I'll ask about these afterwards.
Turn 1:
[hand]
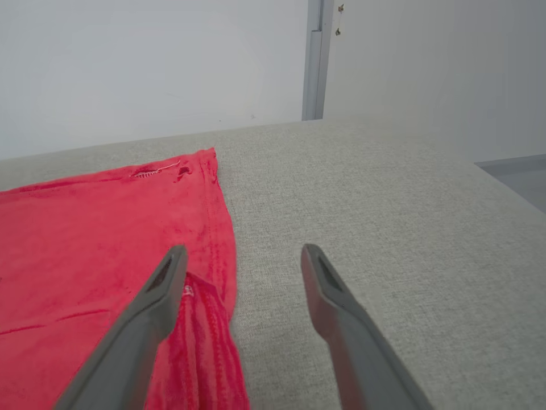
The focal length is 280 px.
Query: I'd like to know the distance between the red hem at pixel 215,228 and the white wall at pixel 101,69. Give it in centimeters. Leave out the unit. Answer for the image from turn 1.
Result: 43.0
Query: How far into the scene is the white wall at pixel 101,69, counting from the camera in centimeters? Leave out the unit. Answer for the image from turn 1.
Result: 44.2
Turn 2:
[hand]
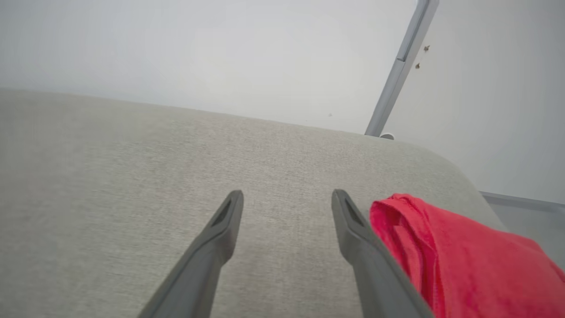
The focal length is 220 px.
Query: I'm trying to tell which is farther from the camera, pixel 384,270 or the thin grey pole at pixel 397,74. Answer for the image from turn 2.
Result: thin grey pole at pixel 397,74
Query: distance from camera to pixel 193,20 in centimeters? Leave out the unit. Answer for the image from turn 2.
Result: 42.1
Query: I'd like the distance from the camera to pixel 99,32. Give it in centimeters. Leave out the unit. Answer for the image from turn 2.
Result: 43.7
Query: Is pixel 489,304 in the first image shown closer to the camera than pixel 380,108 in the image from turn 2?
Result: yep
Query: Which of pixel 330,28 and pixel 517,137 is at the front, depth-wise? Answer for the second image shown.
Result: pixel 330,28
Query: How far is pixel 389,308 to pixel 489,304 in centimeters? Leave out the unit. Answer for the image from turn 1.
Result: 5.8
